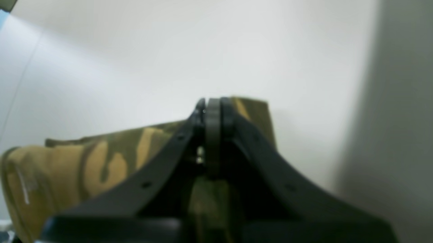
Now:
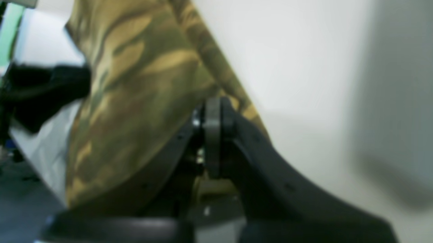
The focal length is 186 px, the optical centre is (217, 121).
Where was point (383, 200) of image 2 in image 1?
out of view
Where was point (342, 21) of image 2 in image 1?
[322, 127]
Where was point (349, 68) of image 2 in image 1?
[326, 164]
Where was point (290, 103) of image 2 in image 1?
hidden
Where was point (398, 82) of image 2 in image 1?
[359, 182]
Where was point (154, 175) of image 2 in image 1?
on the gripper
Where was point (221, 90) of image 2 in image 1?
hidden
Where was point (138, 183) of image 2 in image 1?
on the gripper
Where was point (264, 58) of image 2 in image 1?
hidden
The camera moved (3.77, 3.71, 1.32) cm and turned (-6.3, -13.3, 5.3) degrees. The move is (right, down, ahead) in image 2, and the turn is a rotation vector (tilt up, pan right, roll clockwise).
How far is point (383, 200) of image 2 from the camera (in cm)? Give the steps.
In image 1: out of view, so can't triangulate
Estimated depth ~ 9.0 cm
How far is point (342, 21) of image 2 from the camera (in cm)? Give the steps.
In image 1: (322, 127)
Lens distortion: small
Without the rotation = (322, 127) rotated by (6.3, 13.3, -5.3) degrees = (389, 92)
Disparity in y = 92 - 21 = 71 px
Pixels from centre = 92 - 121 = -29 px
Depth = (focal length * move down - pixels from centre * move ahead) / disparity = (186 * 3.71 - (-29) * 1.32) / 71 = (690.06 - (-38.28)) / 71 = 728.34 / 71 = 10.3 cm
